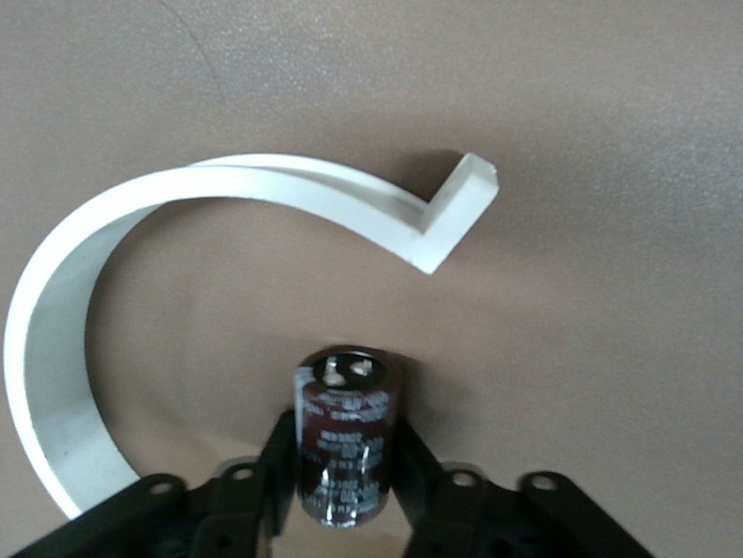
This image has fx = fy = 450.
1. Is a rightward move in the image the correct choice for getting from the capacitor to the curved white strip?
No.
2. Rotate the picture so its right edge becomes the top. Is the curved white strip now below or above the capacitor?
Below.
